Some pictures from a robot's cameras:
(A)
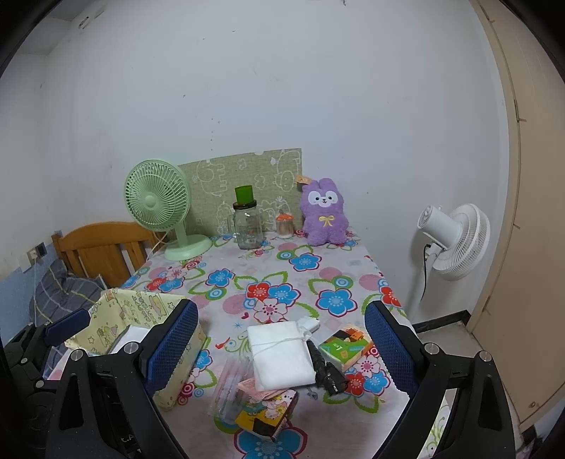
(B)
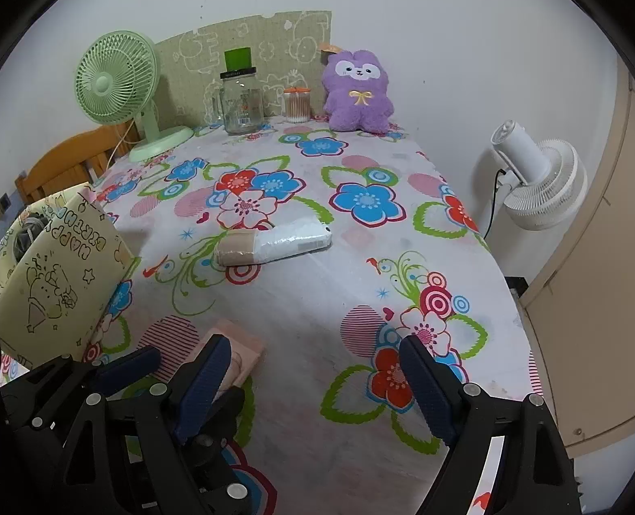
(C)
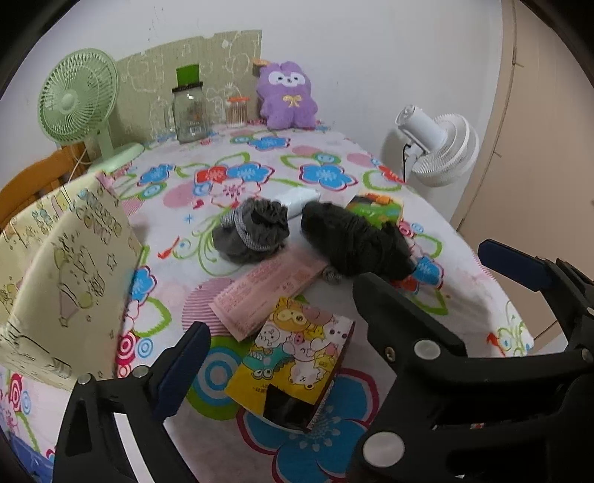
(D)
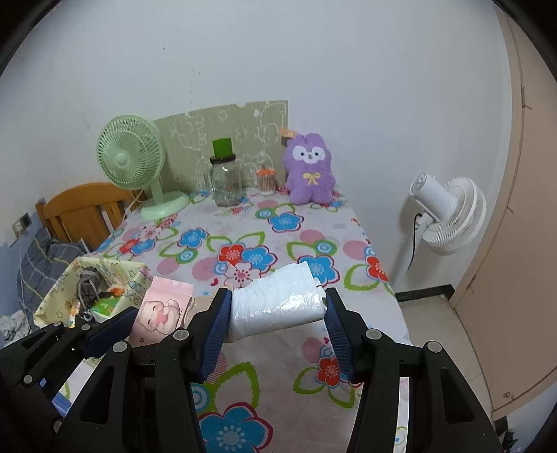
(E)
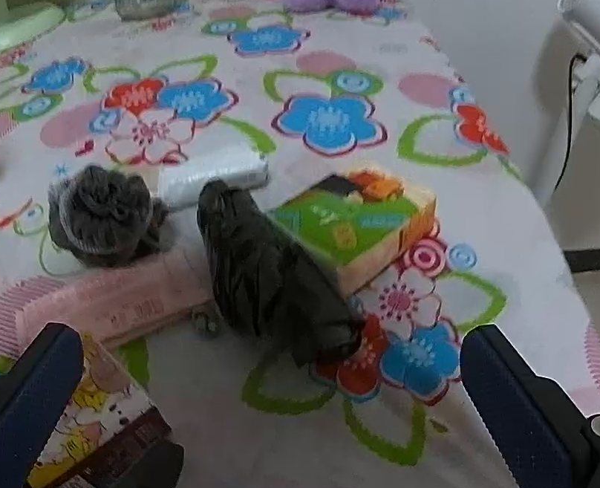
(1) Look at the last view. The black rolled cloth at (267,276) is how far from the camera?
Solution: The black rolled cloth at (267,276) sits 0.162m from the camera.
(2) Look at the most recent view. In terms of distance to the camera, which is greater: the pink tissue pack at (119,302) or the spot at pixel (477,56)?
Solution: Out of the pink tissue pack at (119,302) and the spot at pixel (477,56), the one further from the camera is the spot at pixel (477,56).
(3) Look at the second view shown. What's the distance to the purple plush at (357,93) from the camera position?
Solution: The distance between the lens and the purple plush at (357,93) is 0.399m.
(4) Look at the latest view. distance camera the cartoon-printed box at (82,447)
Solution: The cartoon-printed box at (82,447) lies at roughly 0.133m from the camera.
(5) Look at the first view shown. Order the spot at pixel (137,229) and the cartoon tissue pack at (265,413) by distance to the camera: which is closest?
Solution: Of the two, the spot at pixel (137,229) and the cartoon tissue pack at (265,413), the one nearest the camera is the cartoon tissue pack at (265,413).
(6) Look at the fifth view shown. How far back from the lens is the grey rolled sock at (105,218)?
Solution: From the lens, the grey rolled sock at (105,218) is about 0.182m away.
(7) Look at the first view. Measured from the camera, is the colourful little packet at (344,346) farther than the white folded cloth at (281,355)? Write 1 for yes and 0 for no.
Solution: 1
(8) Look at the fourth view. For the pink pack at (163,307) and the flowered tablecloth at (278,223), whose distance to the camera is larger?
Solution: Of the pink pack at (163,307) and the flowered tablecloth at (278,223), the more remote from the camera is the flowered tablecloth.
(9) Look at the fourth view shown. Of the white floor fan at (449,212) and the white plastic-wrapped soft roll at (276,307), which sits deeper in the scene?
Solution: Of the white floor fan at (449,212) and the white plastic-wrapped soft roll at (276,307), the more distant from the viewpoint is the white floor fan.
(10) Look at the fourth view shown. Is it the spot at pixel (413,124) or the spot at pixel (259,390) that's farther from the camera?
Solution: Seen from the camera, of the spot at pixel (413,124) and the spot at pixel (259,390) the further one is the spot at pixel (413,124).
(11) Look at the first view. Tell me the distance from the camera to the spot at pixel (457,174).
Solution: The spot at pixel (457,174) lies at roughly 0.658m from the camera.
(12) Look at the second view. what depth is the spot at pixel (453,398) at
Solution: The distance from the camera to the spot at pixel (453,398) is 0.065m.
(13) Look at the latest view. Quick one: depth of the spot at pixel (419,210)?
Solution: The depth of the spot at pixel (419,210) is 0.217m.
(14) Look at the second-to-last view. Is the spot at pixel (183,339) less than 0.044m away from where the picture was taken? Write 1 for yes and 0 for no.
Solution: 0
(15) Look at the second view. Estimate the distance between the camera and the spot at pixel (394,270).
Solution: The camera is separated from the spot at pixel (394,270) by 0.194m.
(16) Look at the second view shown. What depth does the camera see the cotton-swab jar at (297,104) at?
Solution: The camera depth at the cotton-swab jar at (297,104) is 0.462m.
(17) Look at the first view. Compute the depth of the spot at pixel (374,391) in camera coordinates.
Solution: Seen from the camera, the spot at pixel (374,391) lies at a depth of 0.221m.
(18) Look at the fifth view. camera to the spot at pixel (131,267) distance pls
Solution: The camera sees the spot at pixel (131,267) at a depth of 0.213m.
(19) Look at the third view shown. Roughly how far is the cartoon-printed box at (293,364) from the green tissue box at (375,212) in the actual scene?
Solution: The segment joining the cartoon-printed box at (293,364) and the green tissue box at (375,212) has a length of 0.156m.
